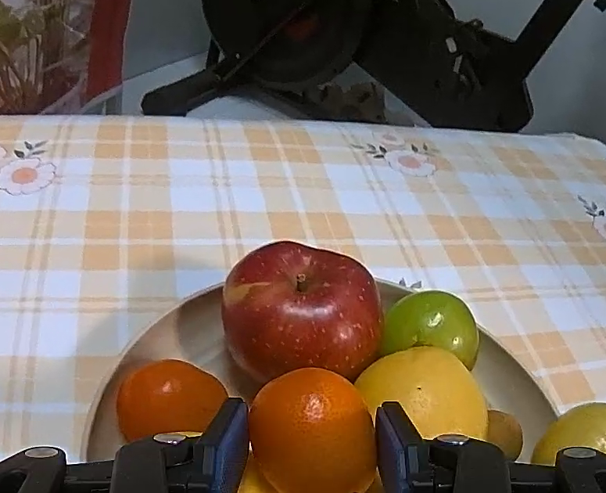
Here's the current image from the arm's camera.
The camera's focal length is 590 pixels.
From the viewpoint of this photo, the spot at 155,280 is 28.5 cm away.
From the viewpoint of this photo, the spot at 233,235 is 32.2 cm away.
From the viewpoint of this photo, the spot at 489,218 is 38.7 cm away.
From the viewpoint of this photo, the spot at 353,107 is 141.9 cm away.
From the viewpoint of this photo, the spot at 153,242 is 30.6 cm away.
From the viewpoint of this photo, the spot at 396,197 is 38.4 cm away.
